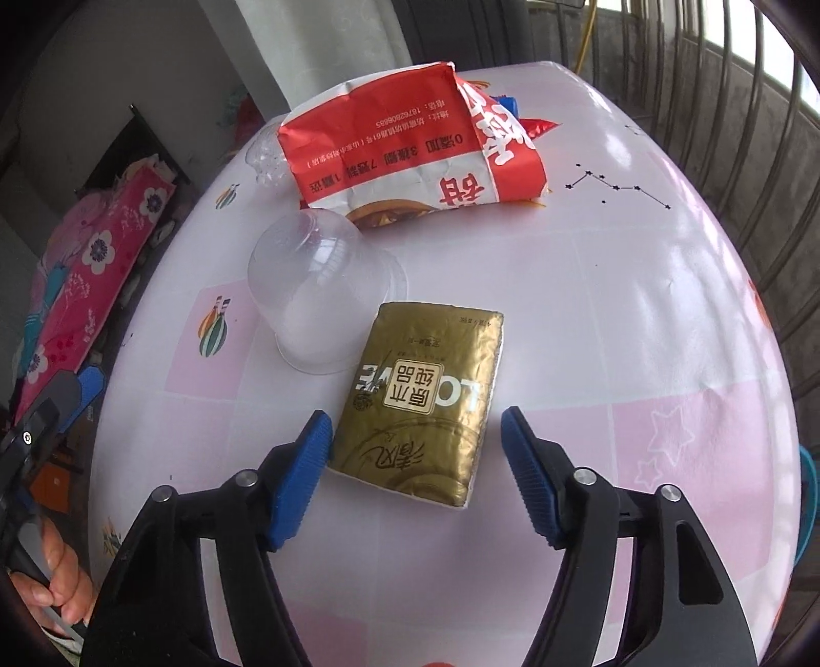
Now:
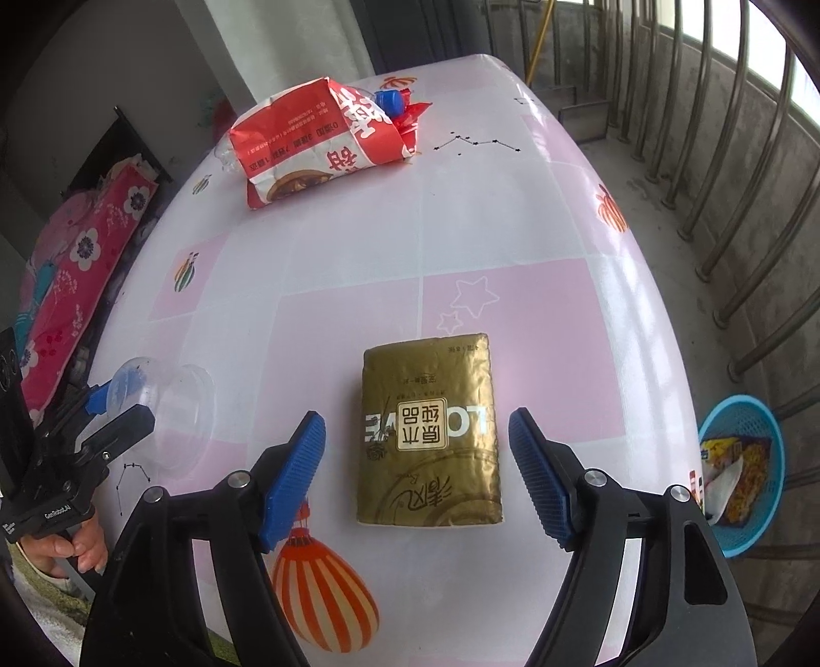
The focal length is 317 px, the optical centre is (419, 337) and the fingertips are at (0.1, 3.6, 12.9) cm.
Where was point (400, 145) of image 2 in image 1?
[541, 182]
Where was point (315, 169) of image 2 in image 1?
[417, 200]
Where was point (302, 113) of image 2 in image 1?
[402, 113]
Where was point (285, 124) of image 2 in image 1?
[372, 126]
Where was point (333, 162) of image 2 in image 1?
[447, 194]
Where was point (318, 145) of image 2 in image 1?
[427, 166]
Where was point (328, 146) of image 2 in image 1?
[444, 170]
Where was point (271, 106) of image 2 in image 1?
[349, 97]
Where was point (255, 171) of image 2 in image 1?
[318, 192]
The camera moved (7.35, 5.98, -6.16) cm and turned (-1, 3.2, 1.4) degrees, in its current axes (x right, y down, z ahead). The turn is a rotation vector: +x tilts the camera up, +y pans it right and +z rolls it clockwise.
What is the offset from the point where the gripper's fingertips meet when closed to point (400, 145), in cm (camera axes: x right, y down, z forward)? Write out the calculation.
Match in image 1: (541, 182)
Lens distortion: too large to triangulate
Depth by eye ≈ 21.6 cm
Right of the camera ≈ -1.5 cm
Down from the camera ≈ -15.0 cm
Offset = (right, down, depth) - fingertips = (-1.5, -15.0, 21.6) - (0.1, 3.6, 12.9) = (-1.6, -18.6, 8.7) cm
If I closed now, would that point be between the fingertips? no
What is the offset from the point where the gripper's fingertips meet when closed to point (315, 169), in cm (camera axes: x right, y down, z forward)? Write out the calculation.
Match in image 1: (417, 200)
Lens distortion: too large to triangulate
Depth by eye ≈ 22.5 cm
Right of the camera ≈ -8.6 cm
Down from the camera ≈ -13.8 cm
Offset = (right, down, depth) - fingertips = (-8.6, -13.8, 22.5) - (0.1, 3.6, 12.9) = (-8.7, -17.4, 9.6) cm
If I closed now, would that point be between the fingertips? no
